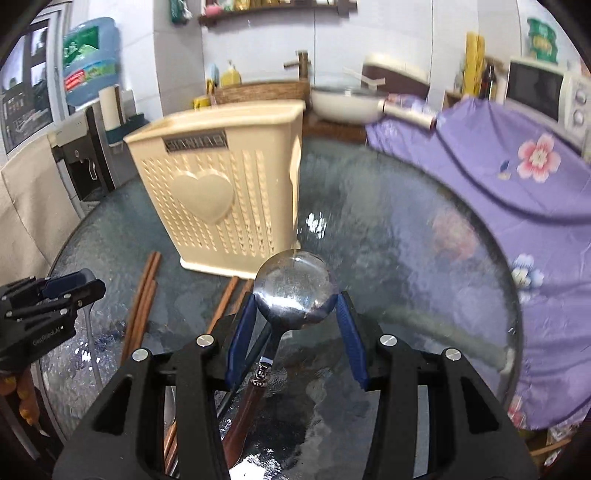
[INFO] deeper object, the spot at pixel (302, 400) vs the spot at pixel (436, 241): The spot at pixel (436, 241)
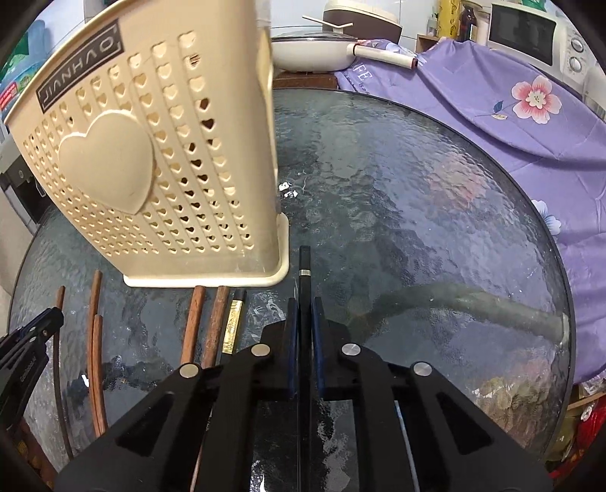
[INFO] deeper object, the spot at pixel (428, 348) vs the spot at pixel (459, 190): The spot at pixel (459, 190)
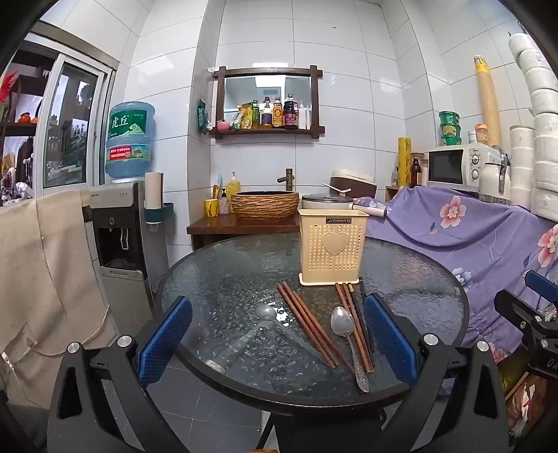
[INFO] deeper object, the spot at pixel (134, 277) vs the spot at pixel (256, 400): The spot at pixel (134, 277)
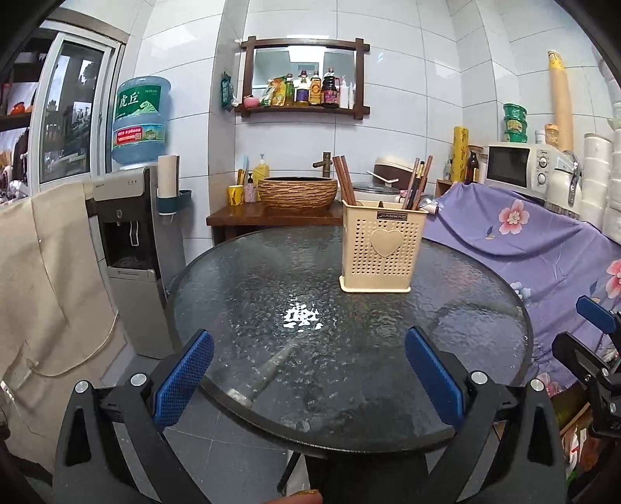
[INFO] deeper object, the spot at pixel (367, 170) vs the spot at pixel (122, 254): The spot at pixel (367, 170)
